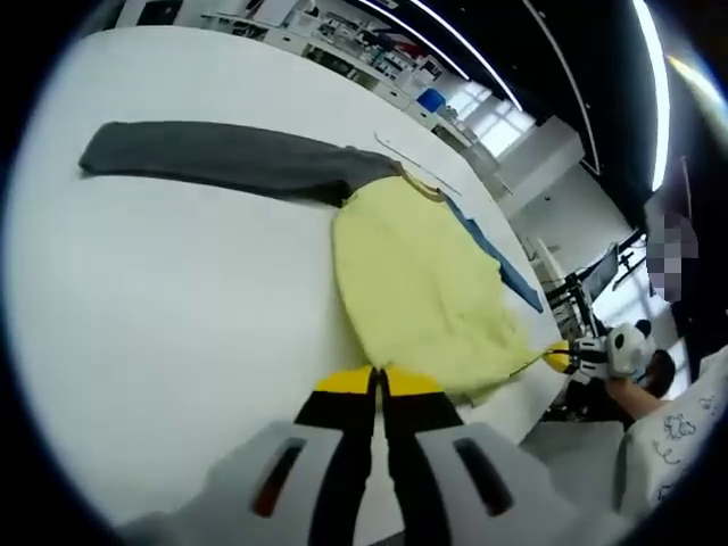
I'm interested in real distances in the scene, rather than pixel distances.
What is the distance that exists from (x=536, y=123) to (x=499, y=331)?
5973 millimetres

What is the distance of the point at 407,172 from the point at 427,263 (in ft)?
0.754

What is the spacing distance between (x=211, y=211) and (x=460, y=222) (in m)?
0.428

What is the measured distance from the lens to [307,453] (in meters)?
0.048

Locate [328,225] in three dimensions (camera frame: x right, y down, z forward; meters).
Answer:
(-0.045, -0.039, 0.227)

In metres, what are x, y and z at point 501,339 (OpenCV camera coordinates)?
(0.178, 0.103, 0.294)

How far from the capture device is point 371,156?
14.56 inches

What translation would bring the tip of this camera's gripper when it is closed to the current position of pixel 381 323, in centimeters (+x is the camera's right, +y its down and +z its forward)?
(0.8, -0.4, 6.6)

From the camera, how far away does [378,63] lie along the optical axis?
4.130 meters

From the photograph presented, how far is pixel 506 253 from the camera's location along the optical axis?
61.5cm

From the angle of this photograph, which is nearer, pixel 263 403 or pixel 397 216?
pixel 263 403

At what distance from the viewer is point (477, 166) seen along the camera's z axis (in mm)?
2464

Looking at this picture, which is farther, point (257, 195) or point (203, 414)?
point (257, 195)

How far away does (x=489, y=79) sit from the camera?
419.2 cm

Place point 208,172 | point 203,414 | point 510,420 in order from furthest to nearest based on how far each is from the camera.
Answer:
point 510,420, point 208,172, point 203,414

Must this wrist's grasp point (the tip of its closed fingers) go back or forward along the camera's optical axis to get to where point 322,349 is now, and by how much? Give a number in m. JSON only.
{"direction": "forward", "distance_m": 0.032}

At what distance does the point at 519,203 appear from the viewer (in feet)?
13.015

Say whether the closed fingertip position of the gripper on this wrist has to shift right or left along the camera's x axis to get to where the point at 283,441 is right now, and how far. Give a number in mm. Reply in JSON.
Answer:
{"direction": "left", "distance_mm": 24}

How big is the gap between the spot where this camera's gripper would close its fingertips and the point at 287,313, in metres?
0.068

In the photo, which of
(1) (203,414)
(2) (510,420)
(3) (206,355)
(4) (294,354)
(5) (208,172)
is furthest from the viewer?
(2) (510,420)

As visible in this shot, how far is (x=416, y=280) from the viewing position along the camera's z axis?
25.5cm

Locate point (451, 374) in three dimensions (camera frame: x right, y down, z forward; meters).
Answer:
(0.070, 0.100, 0.198)

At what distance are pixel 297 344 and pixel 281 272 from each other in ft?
0.179

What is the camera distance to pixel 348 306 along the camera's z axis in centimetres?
18.5

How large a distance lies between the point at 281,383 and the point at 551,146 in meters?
5.074

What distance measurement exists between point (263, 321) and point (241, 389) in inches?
1.88

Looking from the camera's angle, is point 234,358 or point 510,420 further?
point 510,420
